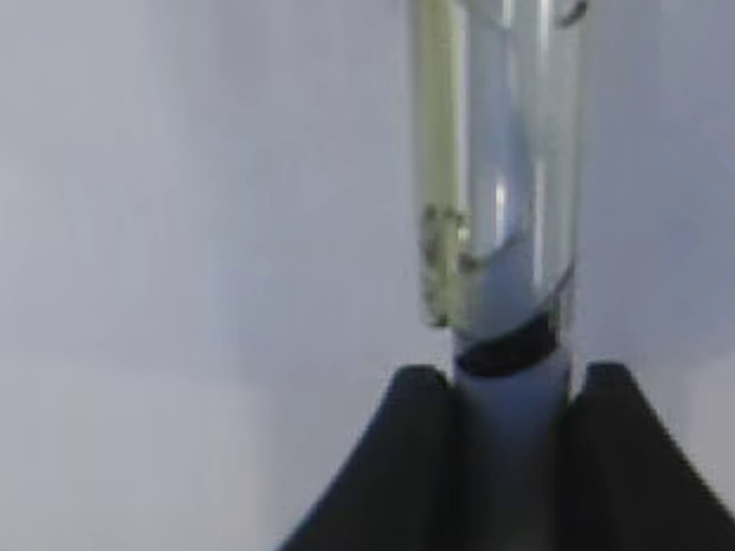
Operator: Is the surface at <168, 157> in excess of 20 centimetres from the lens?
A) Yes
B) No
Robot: B
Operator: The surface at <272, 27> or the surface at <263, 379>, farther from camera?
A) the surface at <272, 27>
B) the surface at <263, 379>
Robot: B
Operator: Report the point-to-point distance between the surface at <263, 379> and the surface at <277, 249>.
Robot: 2 centimetres.
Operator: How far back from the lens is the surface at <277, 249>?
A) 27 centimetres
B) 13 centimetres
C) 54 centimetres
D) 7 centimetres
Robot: B
